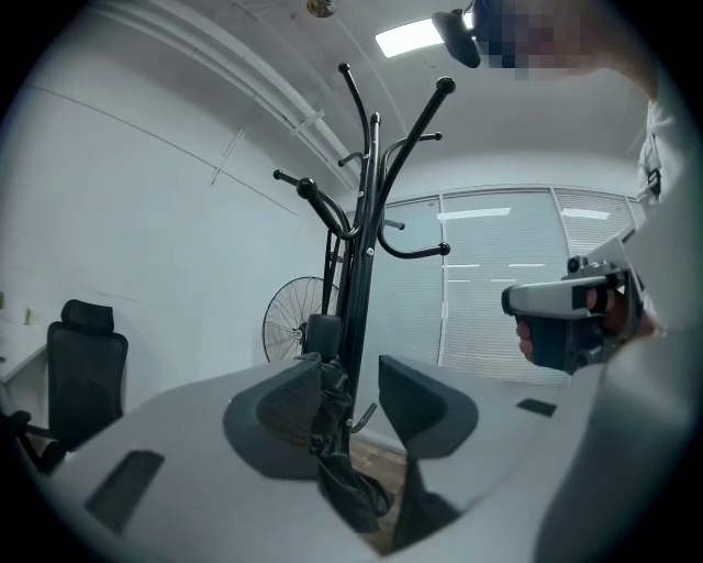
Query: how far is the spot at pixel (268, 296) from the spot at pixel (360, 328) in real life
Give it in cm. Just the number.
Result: 136
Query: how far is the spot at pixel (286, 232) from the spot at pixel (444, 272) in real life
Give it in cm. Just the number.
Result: 149
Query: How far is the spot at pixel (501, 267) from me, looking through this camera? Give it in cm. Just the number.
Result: 102
